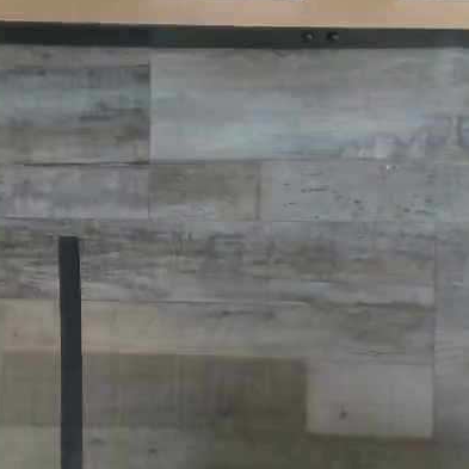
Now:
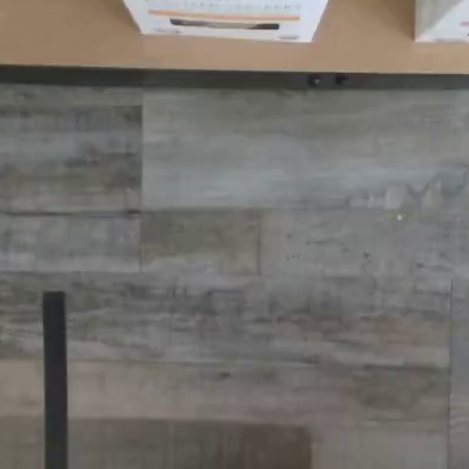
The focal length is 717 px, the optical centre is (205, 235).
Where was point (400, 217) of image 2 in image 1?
[388, 167]
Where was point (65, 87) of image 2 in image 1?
[79, 48]
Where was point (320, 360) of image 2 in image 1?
[314, 299]
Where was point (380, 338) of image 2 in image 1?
[370, 278]
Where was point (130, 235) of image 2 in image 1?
[139, 184]
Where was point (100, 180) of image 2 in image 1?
[112, 134]
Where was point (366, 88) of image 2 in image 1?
[357, 47]
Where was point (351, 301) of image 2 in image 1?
[343, 244]
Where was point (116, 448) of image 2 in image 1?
[126, 381]
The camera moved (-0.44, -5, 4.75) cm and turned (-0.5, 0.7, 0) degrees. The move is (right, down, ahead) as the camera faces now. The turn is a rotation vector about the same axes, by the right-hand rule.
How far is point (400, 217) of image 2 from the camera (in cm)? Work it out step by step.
Same point in image 1: (388, 167)
Lens distortion: small
Without the rotation = (388, 167) rotated by (0.5, -0.7, 0) degrees = (379, 161)
Disparity in y = 161 - 217 = -56 px
Pixels from centre = 161 - 235 = -74 px
Depth = (focal length × move down - pixels from centre × move ahead) / disparity = (717 × (-5) - (-74) × 4.75) / (-56) = (-3585 - (-351.5)) / (-56) = -3233.5 / (-56) = 57.7 cm
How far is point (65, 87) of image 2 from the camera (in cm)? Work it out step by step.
Same point in image 1: (79, 48)
Lens distortion: small
Without the rotation = (79, 48) rotated by (0.5, -0.7, 0) degrees = (70, 41)
Disparity in y = 41 - 87 = -46 px
Pixels from centre = 41 - 235 = -194 px
Depth = (focal length × move down - pixels from centre × move ahead) / disparity = (717 × (-5) - (-194) × 4.75) / (-46) = (-3585 - (-921.5)) / (-46) = -2663.5 / (-46) = 57.9 cm
